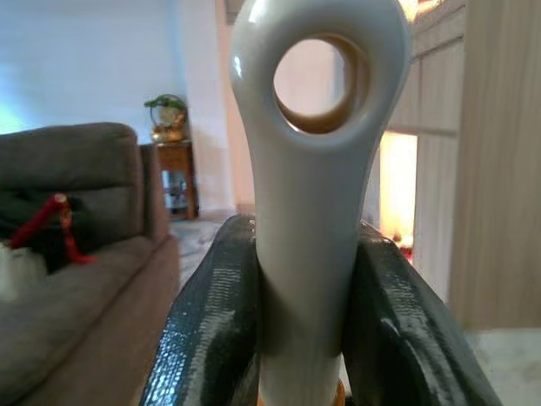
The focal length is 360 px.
The surface at (43,289) is more remote from the camera than the broom handle @ (309,215) by 29.3 in.
In this image, the depth of the surface at (320,269) is roughly 2.6 in.
The surface at (43,289) and the broom handle @ (309,215) sit about 36.7 in from each other.
The surface at (335,269) is at a depth of 2.7 in.
